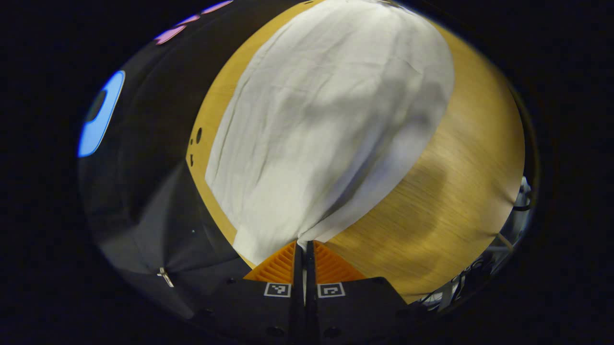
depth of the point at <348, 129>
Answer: ~11.8 cm.
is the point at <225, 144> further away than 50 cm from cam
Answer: No.
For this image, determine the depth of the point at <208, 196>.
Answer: ~30.2 cm.
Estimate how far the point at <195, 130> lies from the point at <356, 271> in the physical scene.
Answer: ~61.1 cm.
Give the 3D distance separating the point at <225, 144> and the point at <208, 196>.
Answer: ~15.4 cm.
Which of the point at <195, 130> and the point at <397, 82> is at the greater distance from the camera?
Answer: The point at <195, 130>.
